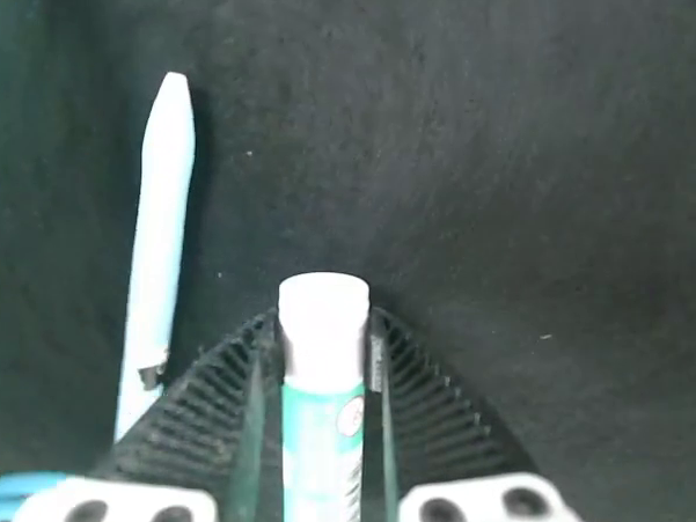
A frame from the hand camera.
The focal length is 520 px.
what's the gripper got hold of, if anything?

it's holding a teal tube-shaped item with a white top between its two black fingers.

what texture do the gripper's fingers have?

the black fingers have a row of ridges or ribs along them.

is the camera less than 3 inches away from the spot at (158, 242)
Write 1 for yes and 0 for no.

0

Camera distance of the surface at (433, 31) in inches? Roughly is fine. Don't use digits.

Five inches

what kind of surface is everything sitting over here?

it's a plain, dark, nearly black surface with a few tiny light specks.

Which has the lower depth value, the surface at (124, 340) or the surface at (149, 63)?

The surface at (149, 63)

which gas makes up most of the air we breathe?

nitrogen

Report the depth value at the white-capped teal tube at (322, 382). Answer in inches. Roughly is fine. Don't use digits.

Five inches

